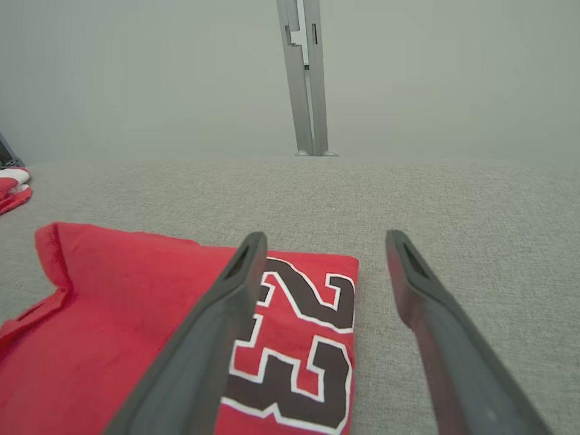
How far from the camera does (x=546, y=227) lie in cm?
23.4

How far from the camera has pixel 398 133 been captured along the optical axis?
0.645 m

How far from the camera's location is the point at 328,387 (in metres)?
0.143

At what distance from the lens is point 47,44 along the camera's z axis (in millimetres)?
751

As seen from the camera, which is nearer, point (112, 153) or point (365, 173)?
point (365, 173)

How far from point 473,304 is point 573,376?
6.0 centimetres

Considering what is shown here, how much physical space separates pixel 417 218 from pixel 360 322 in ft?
0.400

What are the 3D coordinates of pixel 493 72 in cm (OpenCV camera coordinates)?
(38.1, -27.3, 52.3)

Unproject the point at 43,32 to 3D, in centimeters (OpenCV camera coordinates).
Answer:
(-59.4, -44.6, 73.3)

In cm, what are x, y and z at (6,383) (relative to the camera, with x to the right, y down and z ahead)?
(-14.5, 8.5, 15.6)

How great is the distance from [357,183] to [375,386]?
215 millimetres

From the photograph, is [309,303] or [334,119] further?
[334,119]

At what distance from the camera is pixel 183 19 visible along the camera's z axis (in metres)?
0.629

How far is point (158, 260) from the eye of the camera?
0.186 metres

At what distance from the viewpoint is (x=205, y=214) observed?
31.1cm

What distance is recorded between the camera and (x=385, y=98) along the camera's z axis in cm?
61.0

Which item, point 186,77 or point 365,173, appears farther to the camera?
point 186,77

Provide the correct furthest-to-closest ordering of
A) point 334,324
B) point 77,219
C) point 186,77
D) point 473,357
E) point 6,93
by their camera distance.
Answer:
point 6,93
point 186,77
point 77,219
point 334,324
point 473,357

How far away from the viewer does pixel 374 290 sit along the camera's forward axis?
0.206 m

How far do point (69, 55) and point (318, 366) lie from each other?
94.8 centimetres

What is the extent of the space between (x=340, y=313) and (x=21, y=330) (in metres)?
0.185

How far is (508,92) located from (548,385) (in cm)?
58.6

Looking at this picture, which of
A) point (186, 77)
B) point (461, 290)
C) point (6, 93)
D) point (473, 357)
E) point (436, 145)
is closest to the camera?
point (473, 357)
